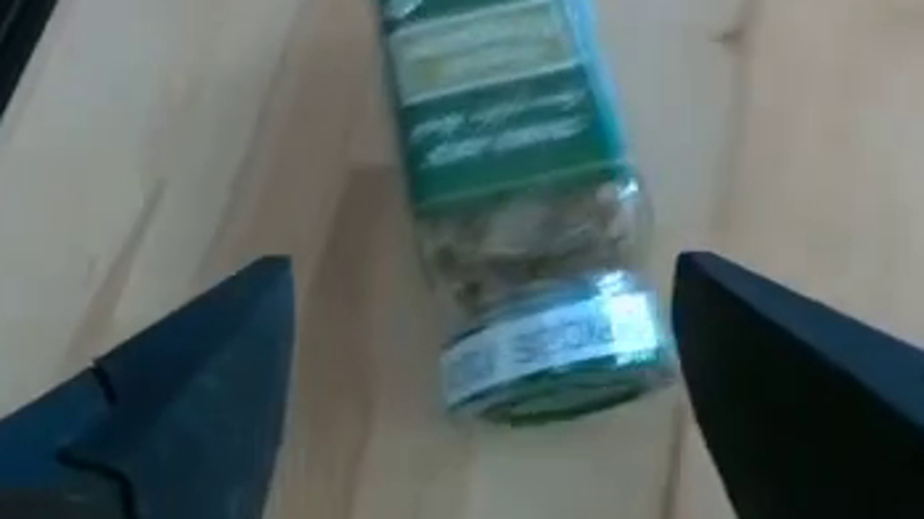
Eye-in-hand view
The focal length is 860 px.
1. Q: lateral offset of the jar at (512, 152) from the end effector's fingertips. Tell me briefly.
Around 7 mm to the right.
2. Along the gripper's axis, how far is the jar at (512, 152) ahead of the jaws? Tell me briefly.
The jar at (512, 152): 54 mm.
